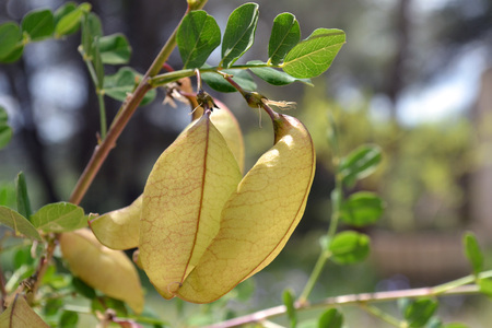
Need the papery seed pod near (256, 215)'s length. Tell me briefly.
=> Maybe 2.0 inches.
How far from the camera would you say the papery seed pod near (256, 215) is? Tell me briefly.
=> The depth is 7.9 inches.
